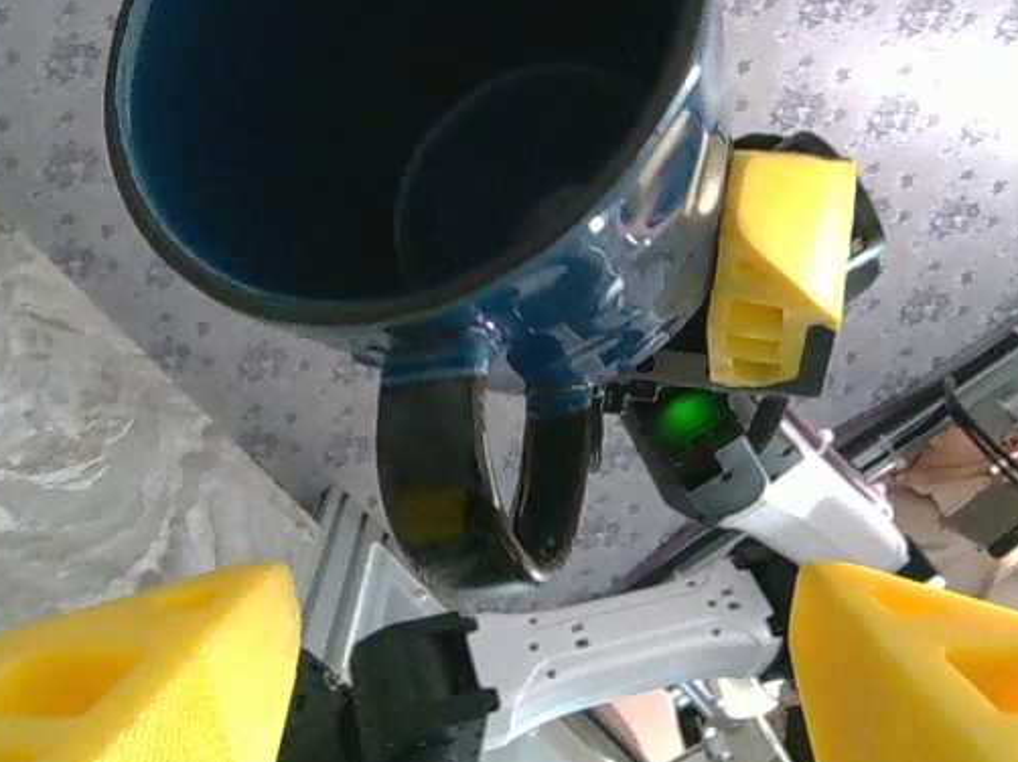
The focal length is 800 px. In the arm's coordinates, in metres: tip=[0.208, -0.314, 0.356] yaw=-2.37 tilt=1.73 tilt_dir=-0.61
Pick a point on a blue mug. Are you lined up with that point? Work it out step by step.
Blue mug: at (530, 37)
Where the gripper would land if lowered vertically: below the image
Offset right in the image ≈ -0.060 m
Offset up in the image ≈ 0.095 m
Image right, in the arm's axes = (cos(yaw), sin(yaw)) = (cos(-2.37), sin(-2.37)) = (-0.717, -0.697)
Image up, in the arm's axes = (-sin(yaw), cos(yaw)) = (0.697, -0.717)
Move = offset right * image right + offset up * image up = -0.060 * (-0.717, -0.697) + 0.095 * (0.697, -0.717) = (0.109, -0.026) m
Target = tip + move = (0.208, -0.314) + (0.109, -0.026) = (0.317, -0.340) m
Length of the move = sqrt(0.109^2 + (-0.026)^2) = 0.112 m
Lined up (within 0.02 m)? 0.112 >= 0.02, so no
